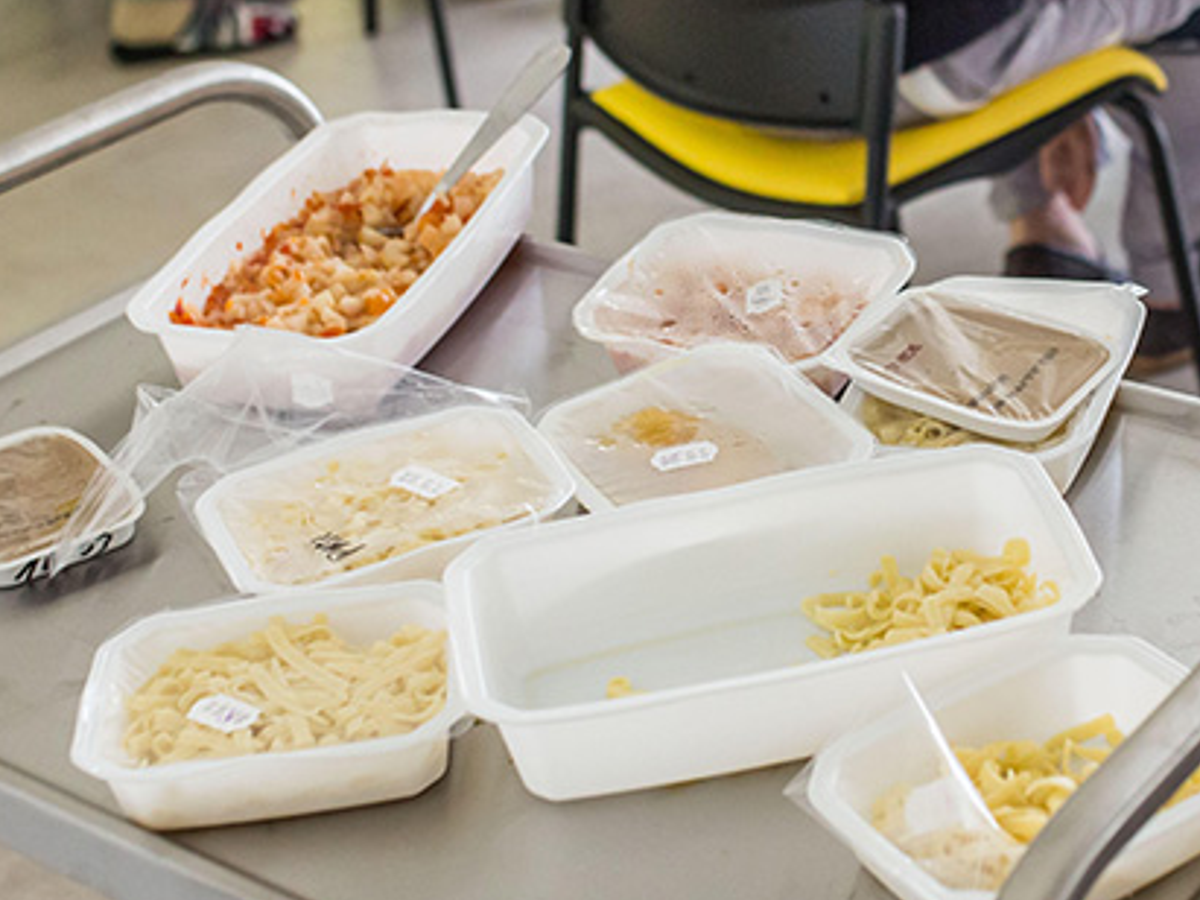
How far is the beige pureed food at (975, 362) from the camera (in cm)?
126.5
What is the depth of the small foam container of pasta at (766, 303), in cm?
136.6
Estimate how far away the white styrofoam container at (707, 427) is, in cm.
123.3
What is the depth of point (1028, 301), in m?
1.293
